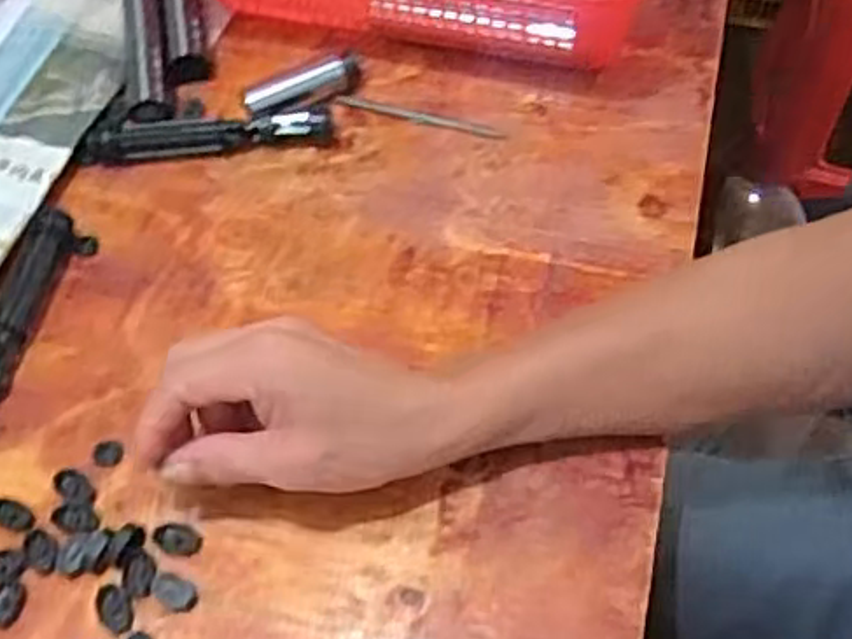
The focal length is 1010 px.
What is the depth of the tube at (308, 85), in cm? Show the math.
Endpoints: (242, 106), (360, 67)
True span ≈ 7.9 cm
Apparent span = √((360 - 242)² + (106 - 67)²) = 124 px
Distance from the camera = focal length · true span / apparent span = 1010 · 7.9 / 124 = 64.3 cm
